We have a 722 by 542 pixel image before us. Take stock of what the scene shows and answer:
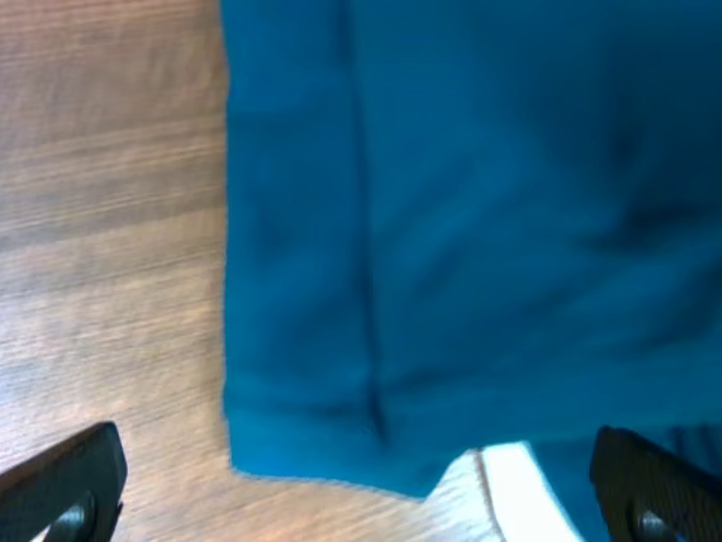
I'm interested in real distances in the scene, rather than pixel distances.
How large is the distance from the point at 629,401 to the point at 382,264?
101mm

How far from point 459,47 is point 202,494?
16.6cm

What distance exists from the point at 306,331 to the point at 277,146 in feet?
0.20

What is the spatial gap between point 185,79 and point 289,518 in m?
0.15

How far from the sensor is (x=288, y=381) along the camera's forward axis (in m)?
0.16

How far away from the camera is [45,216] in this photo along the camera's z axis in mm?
144

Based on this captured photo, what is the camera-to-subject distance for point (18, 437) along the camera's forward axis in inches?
5.77

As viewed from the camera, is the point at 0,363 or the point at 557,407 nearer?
the point at 0,363

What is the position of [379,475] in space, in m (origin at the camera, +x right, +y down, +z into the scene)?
(0.007, 0.071, 0.169)

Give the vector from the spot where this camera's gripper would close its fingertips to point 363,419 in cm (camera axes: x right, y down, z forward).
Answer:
(0.0, 1.5, 7.0)

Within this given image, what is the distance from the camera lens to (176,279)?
15.4 centimetres

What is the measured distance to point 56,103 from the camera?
0.14 meters

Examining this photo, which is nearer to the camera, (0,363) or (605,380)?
(0,363)

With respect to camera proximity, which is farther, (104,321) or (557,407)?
(557,407)

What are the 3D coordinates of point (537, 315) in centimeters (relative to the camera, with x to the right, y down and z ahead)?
(6.1, 1.5, 16.8)

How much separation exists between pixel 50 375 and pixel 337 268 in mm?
93

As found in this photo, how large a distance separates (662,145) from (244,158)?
0.462 ft

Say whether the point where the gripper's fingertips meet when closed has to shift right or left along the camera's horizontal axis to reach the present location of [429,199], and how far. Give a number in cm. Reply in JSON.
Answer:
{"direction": "right", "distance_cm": 2.1}

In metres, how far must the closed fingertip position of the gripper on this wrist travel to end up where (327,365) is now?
0.07

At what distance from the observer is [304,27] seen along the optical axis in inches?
5.90

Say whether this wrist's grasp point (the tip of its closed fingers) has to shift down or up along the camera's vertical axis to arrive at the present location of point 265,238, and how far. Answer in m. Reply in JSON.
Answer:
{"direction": "up", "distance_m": 0.045}

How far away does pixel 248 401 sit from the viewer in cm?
15.8

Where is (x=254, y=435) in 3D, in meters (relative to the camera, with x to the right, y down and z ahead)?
(-0.035, 0.054, 0.160)

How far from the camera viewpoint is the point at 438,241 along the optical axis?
0.16 m

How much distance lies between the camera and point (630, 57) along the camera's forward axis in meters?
0.16
